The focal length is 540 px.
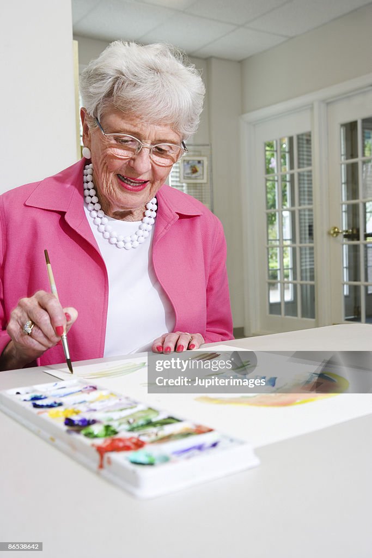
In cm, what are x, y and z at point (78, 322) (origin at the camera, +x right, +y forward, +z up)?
(-23, 119, -9)

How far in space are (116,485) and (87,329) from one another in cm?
75

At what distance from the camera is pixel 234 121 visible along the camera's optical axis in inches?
209

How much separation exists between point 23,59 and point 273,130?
327 centimetres

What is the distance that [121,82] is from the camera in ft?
3.86

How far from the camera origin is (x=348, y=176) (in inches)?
173

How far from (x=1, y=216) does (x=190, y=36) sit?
387 cm

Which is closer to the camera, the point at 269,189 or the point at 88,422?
the point at 88,422

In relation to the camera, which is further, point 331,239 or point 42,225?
point 331,239

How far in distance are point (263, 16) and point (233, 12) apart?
25 centimetres

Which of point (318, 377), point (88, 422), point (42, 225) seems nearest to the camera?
point (88, 422)

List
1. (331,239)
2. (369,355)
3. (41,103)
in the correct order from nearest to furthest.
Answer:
(369,355) → (41,103) → (331,239)

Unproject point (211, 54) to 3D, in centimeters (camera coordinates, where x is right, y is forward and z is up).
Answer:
(24, 504, 207)

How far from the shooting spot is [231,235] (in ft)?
17.4

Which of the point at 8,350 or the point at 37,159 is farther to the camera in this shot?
the point at 37,159

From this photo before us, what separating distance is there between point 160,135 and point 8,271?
457mm

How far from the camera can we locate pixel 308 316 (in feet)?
15.8

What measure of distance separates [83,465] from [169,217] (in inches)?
37.0

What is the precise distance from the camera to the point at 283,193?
197 inches

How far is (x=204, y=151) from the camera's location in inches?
203

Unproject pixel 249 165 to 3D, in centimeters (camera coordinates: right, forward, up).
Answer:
(62, 528, 110)

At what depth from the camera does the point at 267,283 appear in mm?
5238

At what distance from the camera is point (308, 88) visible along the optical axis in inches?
179
